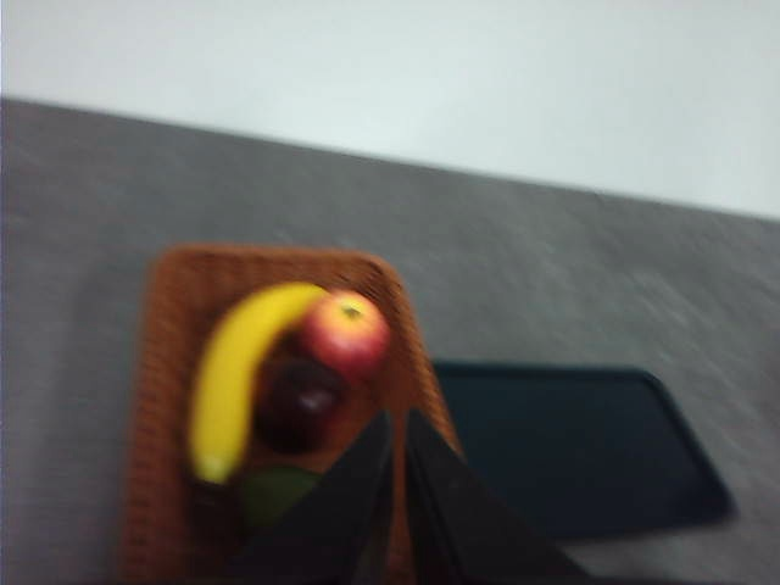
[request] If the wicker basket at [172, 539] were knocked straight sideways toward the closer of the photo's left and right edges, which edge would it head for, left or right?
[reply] left
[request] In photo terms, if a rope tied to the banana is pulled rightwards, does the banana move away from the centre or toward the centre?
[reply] toward the centre
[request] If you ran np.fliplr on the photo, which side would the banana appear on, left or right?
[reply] right
